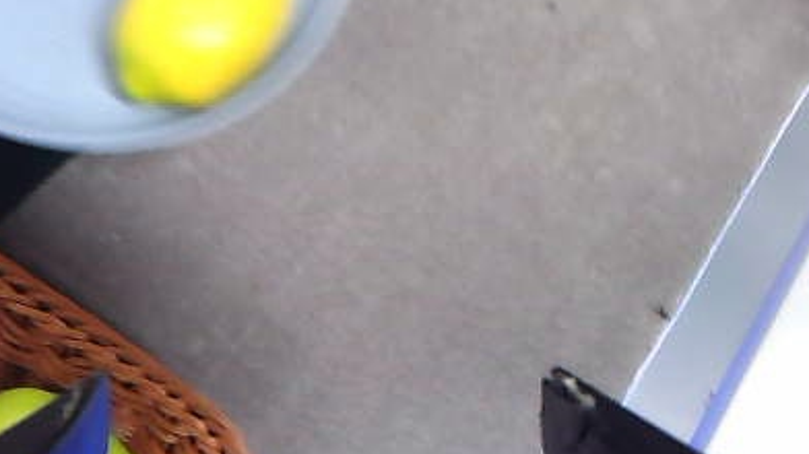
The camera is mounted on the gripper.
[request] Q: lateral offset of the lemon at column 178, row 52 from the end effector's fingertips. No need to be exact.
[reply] left: 6 cm
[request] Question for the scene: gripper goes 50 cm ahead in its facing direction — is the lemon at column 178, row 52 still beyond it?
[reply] no
